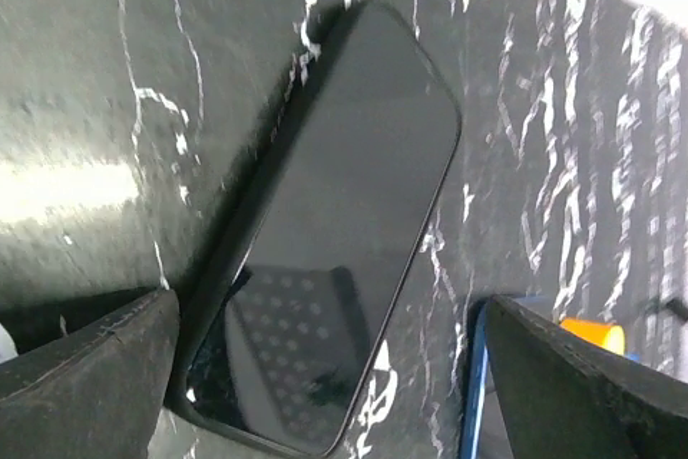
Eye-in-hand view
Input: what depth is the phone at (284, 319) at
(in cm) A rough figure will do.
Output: 17cm
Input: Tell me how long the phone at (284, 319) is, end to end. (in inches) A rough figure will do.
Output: 6in
